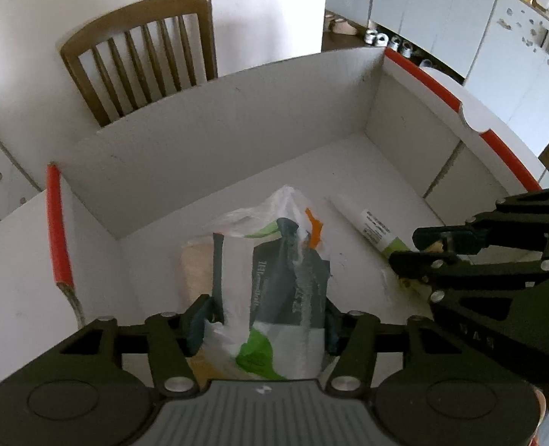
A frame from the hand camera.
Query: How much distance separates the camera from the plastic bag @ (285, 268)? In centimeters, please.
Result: 11.5 centimeters
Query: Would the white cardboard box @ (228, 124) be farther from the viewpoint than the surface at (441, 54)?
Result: No
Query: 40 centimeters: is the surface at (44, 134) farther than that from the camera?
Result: Yes
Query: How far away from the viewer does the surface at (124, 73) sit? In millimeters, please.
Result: 649 millimeters
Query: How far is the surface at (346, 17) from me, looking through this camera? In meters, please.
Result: 1.920 meters
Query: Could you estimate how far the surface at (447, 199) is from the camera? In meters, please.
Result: 0.202 meters
